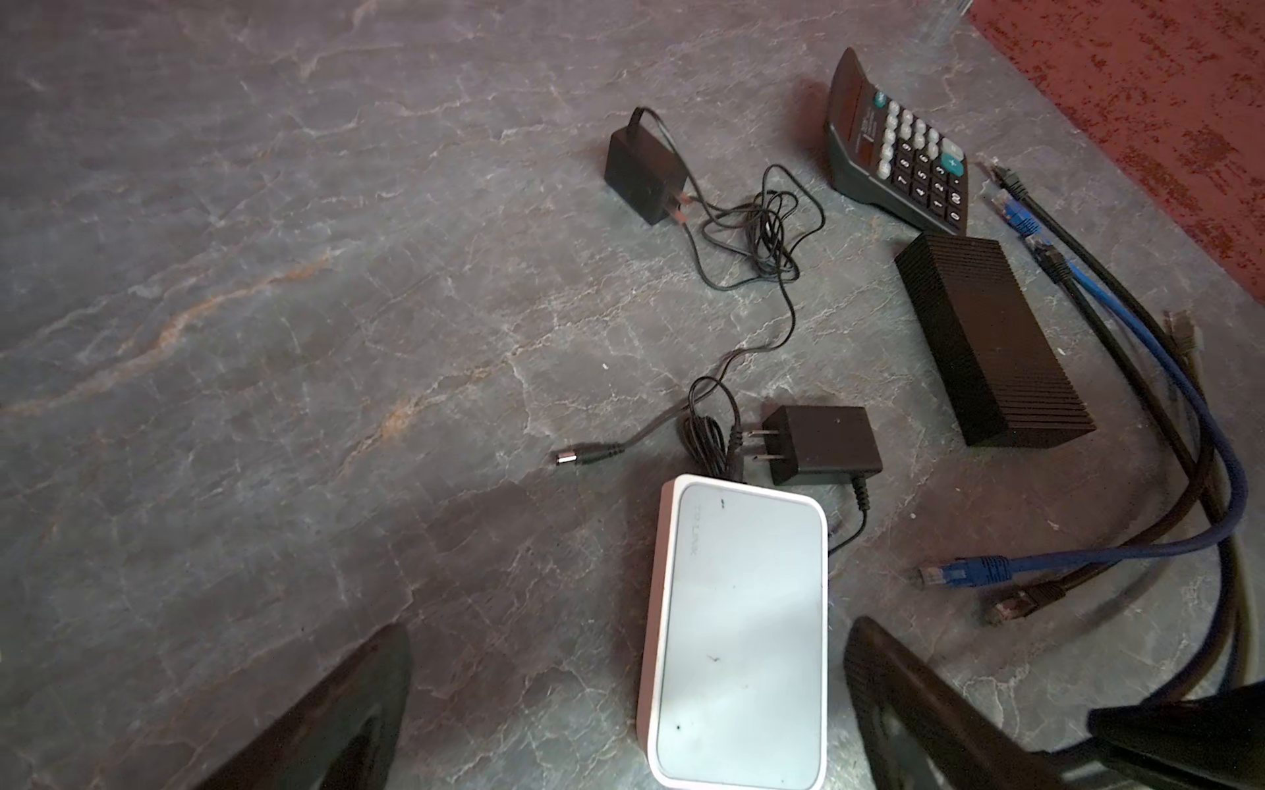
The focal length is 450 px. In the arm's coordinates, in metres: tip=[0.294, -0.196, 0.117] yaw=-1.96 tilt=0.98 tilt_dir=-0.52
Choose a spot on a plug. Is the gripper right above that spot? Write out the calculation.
Plug: at (643, 166)
Where the gripper would land: (576, 651)
Gap right in the picture ≈ 0.028 m
Gap up in the picture ≈ 0.248 m
Picture right, in the arm's axes = (cos(yaw), sin(yaw)) = (cos(-1.96), sin(-1.96)) = (-0.379, -0.925)
Picture up, in the arm's axes = (-sin(yaw), cos(yaw)) = (0.925, -0.379)
Move = gap right × picture right + gap up × picture up = 0.028 × (-0.379, -0.925) + 0.248 × (0.925, -0.379) = (0.219, -0.120) m
Goal = tip + move = (0.294, -0.196) + (0.219, -0.120) = (0.513, -0.316) m
Length of the move = √(0.219² + (-0.120)²) = 0.250 m
Lined up (within 0.02 m)? 0.250 ≥ 0.02, so no
